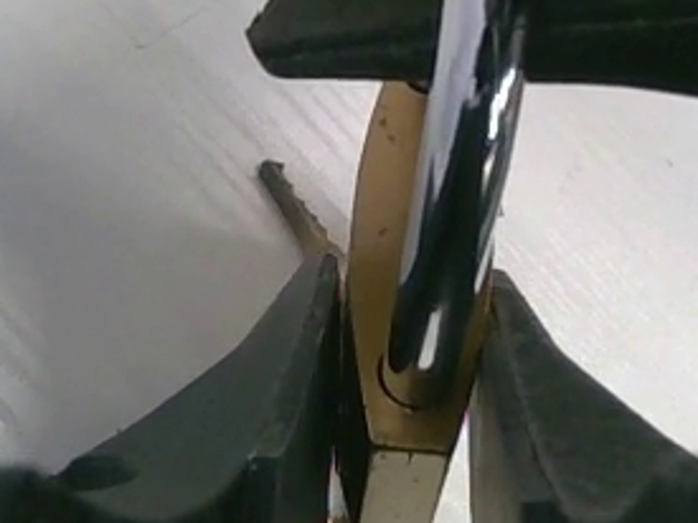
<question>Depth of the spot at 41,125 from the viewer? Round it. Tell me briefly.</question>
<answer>Close to 16 cm.</answer>
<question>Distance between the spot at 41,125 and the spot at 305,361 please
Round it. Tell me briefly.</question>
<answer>~8 cm</answer>
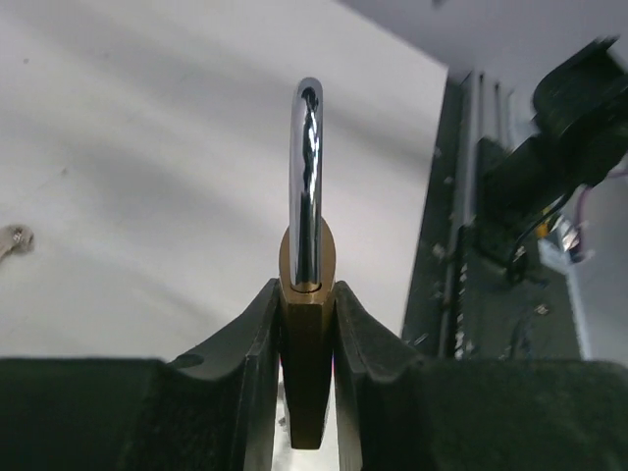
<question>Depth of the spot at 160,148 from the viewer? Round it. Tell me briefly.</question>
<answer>Close to 27 cm.</answer>
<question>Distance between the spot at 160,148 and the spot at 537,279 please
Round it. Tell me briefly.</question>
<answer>~34 cm</answer>
